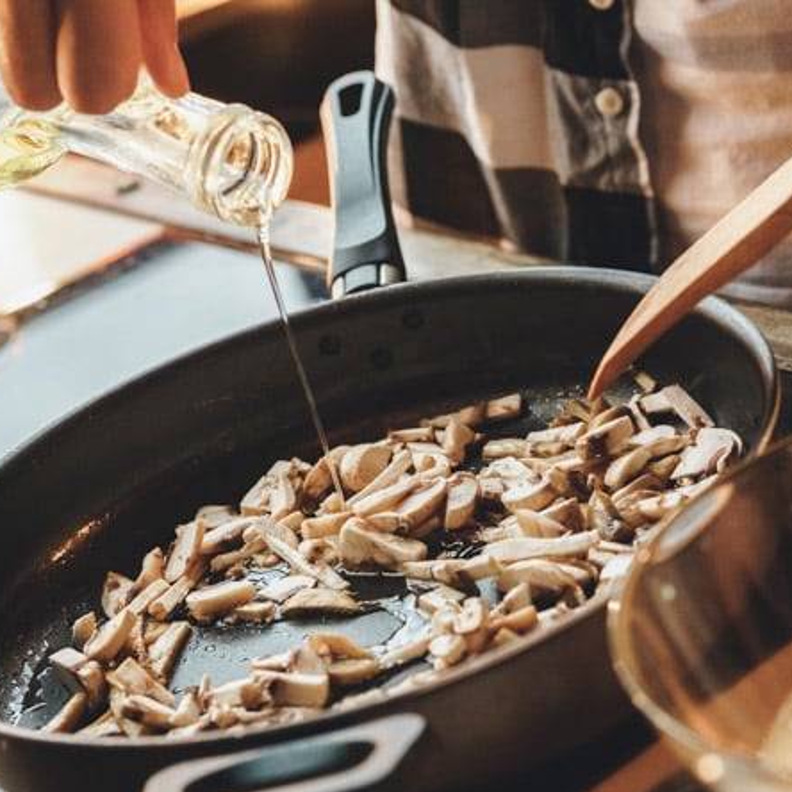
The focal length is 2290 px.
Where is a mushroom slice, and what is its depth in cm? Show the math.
Pixel: (543, 546)
Endpoints: (486, 552), (598, 539)
Span in the image = sqrt((598 - 486)^2 + (552 - 539)^2) = 113 px
Real span: about 3.4 cm
Distance = focal length * real span / span in the image = 2290 * 3.4 / 113 = 68.9 cm
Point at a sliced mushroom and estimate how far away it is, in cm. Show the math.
Pixel: (377, 546)
Endpoints: (339, 541), (425, 555)
Span in the image = sqrt((425 - 339)^2 + (555 - 541)^2) = 87 px
Real span: about 2.7 cm
Distance = focal length * real span / span in the image = 2290 * 2.7 / 87 = 71.1 cm
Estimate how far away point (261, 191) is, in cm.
73.5
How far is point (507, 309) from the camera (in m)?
0.803
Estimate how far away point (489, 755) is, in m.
0.577
